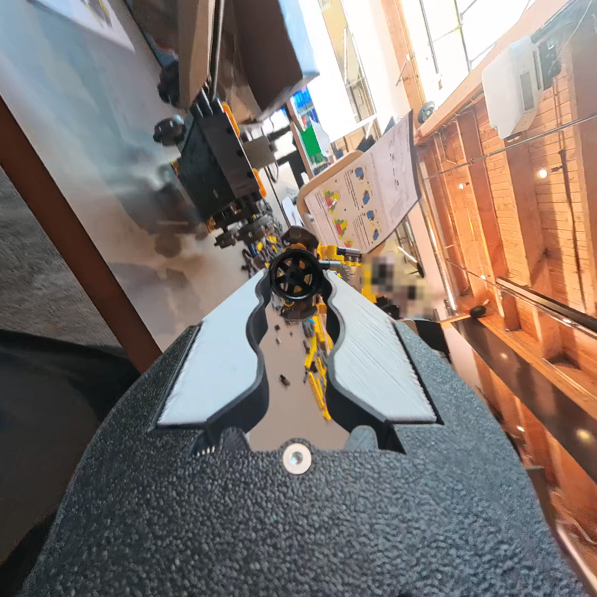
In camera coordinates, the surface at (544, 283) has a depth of 14 ft.
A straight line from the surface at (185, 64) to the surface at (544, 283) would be 19 ft long.
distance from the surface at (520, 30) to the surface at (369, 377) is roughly 14 ft
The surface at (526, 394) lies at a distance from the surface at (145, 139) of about 19 ft.
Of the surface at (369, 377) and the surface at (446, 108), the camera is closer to the surface at (369, 377).
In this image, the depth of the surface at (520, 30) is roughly 8 ft.
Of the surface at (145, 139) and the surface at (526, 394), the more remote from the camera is the surface at (526, 394).
